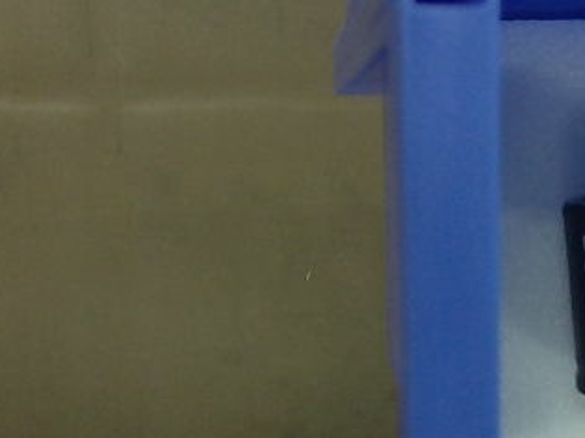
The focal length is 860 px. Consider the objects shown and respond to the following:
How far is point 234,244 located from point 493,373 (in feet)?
0.864

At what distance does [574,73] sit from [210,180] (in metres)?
0.150

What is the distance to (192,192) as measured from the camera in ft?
1.186

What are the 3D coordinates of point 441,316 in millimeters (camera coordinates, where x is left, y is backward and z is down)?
(-18, -104, 12)

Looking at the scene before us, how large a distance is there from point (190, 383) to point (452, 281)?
28.3 centimetres

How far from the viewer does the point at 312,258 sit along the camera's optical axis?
36.3cm

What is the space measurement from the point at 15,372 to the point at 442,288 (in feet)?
1.008

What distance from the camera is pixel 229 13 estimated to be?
352 mm

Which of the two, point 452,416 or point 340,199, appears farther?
point 340,199

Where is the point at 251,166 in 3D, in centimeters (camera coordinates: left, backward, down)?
(1.6, -35.9, -2.1)

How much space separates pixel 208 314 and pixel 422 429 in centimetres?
26.7

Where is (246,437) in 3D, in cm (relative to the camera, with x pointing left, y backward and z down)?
(2.0, -37.4, 9.5)

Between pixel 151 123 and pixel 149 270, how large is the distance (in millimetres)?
60

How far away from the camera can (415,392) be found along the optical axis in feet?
0.346

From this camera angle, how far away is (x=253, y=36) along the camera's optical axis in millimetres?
352

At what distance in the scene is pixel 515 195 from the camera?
0.321 meters

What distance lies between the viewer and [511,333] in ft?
1.085

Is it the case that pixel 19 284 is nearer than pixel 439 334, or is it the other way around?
pixel 439 334

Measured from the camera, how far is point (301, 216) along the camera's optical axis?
36.1 centimetres

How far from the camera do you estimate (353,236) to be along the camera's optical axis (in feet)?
1.185

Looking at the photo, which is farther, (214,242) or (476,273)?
(214,242)
